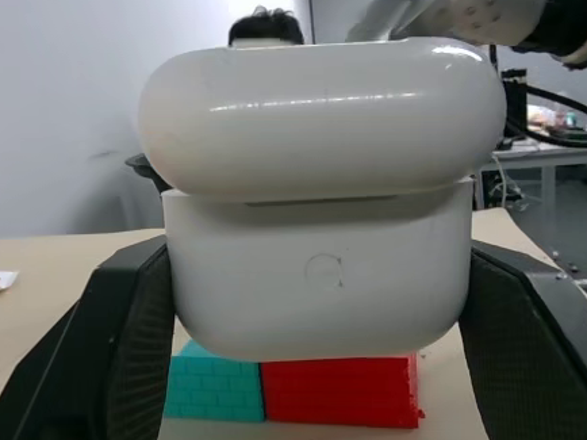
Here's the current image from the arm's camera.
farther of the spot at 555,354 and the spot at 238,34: the spot at 238,34
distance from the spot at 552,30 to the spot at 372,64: 0.31 meters
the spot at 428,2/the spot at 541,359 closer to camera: the spot at 541,359
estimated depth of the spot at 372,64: 0.07 meters
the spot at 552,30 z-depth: 0.33 meters
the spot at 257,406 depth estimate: 0.27 meters
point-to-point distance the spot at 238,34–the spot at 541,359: 1.18 meters
